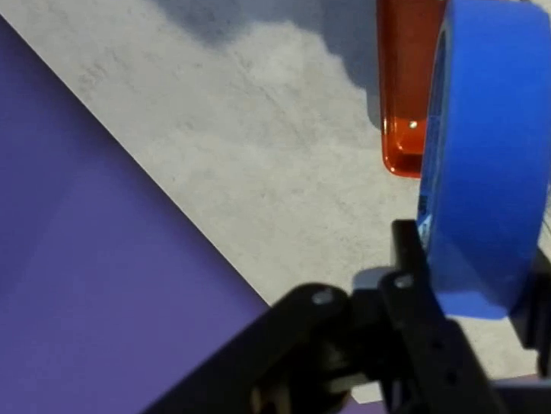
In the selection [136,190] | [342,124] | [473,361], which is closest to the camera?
[473,361]

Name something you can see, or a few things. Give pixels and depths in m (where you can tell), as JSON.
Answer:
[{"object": "blue masking tape", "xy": [493, 144], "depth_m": 0.126}, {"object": "purple wall", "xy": [19, 221]}, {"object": "toy cart", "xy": [402, 69], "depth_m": 0.250}]

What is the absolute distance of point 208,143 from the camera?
0.363m

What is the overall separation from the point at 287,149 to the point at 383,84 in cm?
10.7

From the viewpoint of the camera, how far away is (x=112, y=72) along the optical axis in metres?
0.354

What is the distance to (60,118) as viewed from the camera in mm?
387

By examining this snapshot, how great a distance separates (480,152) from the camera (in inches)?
4.99

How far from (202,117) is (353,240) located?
0.125 metres

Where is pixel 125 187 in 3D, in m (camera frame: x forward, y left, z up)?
(0.406, 0.102, 0.014)

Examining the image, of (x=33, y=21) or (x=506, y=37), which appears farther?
(x=33, y=21)

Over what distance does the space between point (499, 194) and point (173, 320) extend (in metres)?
0.339

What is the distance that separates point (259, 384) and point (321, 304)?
2.6cm

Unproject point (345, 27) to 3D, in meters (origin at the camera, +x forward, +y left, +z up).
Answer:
(0.282, -0.036, 0.092)

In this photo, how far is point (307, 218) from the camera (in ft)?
1.226

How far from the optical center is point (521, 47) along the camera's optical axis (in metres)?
0.128

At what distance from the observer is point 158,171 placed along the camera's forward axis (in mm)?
394

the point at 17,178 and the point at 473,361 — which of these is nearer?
the point at 473,361

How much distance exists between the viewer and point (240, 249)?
1.363 feet
